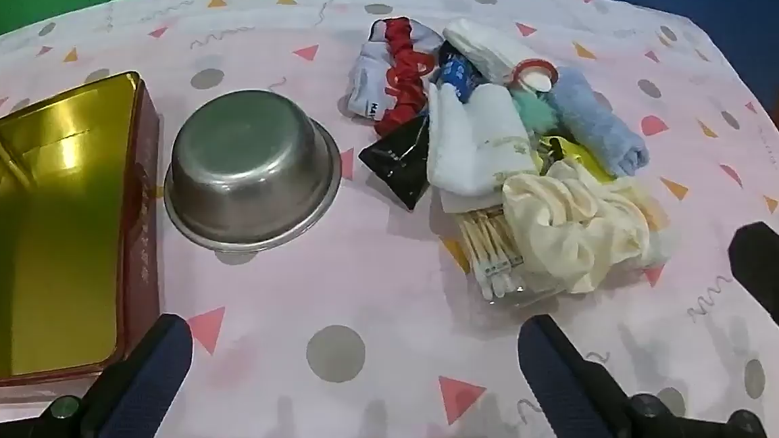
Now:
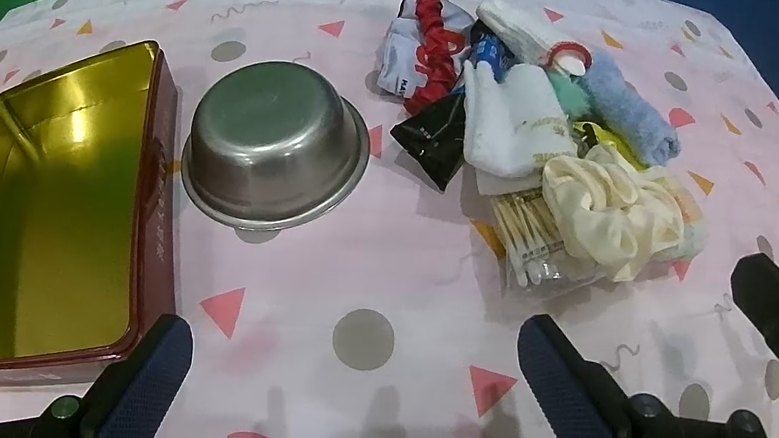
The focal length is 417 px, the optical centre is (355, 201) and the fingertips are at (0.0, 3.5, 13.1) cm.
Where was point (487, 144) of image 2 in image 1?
[449, 164]
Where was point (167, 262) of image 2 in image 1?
[151, 284]
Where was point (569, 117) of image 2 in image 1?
[535, 133]
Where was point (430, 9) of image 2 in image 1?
[399, 32]
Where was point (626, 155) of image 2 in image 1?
[592, 167]
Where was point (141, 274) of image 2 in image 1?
[127, 295]
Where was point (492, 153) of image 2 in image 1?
[455, 173]
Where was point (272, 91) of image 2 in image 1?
[246, 119]
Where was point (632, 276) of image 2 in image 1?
[593, 286]
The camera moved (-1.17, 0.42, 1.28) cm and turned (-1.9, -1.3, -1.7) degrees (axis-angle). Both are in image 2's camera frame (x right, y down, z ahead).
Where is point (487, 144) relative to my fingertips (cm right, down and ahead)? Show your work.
Match in image 1: (449, 164)
Lens distortion: too large to triangulate
Depth ≈ 20.9 cm
Right of the camera ≈ 6.9 cm
Down from the camera ≈ -3.0 cm
Offset = (right, down, depth) - fingertips = (6.9, -3.0, 20.9) - (0.0, 3.5, 13.1) = (6.9, -6.5, 7.8) cm
Between the fingers? no
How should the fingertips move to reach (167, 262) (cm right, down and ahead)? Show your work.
Match in image 1: (151, 284)
Lens distortion: too large to triangulate
Depth ≈ 22.0 cm
Right of the camera ≈ -10.8 cm
Down from the camera ≈ 3.5 cm
Offset = (right, down, depth) - fingertips = (-10.8, 3.5, 22.0) - (0.0, 3.5, 13.1) = (-10.8, 0.0, 8.9) cm
Between the fingers? no
